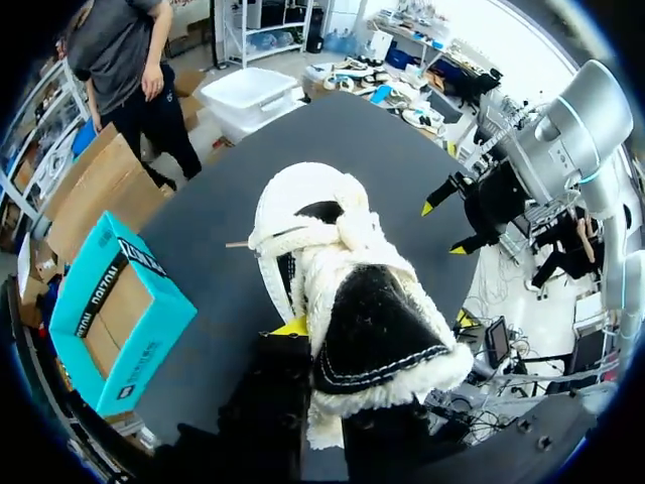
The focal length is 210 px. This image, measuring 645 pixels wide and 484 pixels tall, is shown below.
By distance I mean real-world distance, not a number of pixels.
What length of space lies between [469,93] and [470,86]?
0.15 metres

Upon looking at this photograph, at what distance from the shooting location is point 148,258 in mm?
296

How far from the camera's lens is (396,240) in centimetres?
44.7

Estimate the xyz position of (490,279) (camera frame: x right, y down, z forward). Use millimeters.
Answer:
(1342, 348, 1315)

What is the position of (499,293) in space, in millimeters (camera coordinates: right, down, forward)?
(1448, 473, 1275)

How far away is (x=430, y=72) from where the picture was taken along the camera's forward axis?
8.986ft

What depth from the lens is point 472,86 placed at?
226.1cm

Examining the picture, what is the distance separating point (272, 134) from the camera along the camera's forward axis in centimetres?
53.2

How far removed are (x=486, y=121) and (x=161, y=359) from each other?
1663 millimetres

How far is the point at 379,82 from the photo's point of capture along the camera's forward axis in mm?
1145

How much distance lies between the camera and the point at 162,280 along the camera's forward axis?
0.28 m

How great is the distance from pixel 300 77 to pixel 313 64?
24.02 inches

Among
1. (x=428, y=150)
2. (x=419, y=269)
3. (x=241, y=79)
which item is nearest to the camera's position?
(x=419, y=269)

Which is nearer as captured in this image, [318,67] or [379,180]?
[379,180]

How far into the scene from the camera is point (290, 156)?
504 mm

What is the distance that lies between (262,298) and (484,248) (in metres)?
1.80

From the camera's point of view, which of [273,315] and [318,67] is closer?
[273,315]

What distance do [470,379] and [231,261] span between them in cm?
139.4

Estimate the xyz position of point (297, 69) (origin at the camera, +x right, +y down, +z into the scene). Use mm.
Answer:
(-361, -2285, 2228)

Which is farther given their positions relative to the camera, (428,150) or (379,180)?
(428,150)

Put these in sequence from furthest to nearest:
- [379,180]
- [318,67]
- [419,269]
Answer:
[318,67] → [379,180] → [419,269]

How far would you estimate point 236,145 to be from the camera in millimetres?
502

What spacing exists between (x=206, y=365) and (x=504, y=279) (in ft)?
6.80
